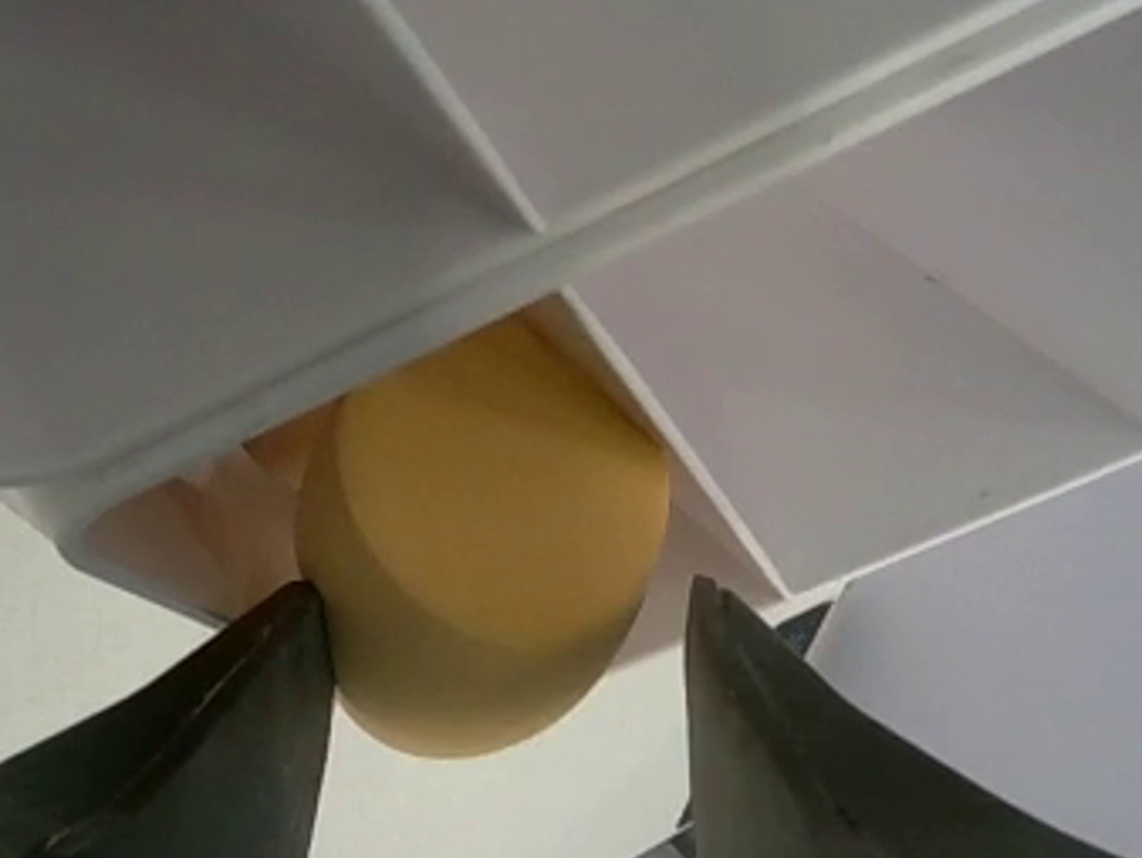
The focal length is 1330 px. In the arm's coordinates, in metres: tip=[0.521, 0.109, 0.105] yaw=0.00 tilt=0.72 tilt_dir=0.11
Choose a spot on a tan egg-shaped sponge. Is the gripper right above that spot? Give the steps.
Tan egg-shaped sponge: at (481, 508)
Spot straight below the gripper: (505, 609)
Offset right in the picture ≈ -0.003 m
Offset up in the picture ≈ 0.020 m
Picture right, in the arm's axes = (cos(yaw), sin(yaw)) = (cos(0.00), sin(0.00)) = (1.000, 0.000)
Picture up, in the arm's axes = (-sin(yaw), cos(yaw)) = (0.000, 1.000)
Move = offset right × picture right + offset up × picture up = -0.003 × (1.000, 0.000) + 0.020 × (0.000, 1.000) = (-0.003, 0.020) m
Target = tip + move = (0.521, 0.109) + (-0.003, 0.020) = (0.518, 0.129) m
Length of the move = √((-0.003)² + 0.020²) = 0.02022 m
Lined up (within 0.02 m)? 0.02022 ≥ 0.02, so no
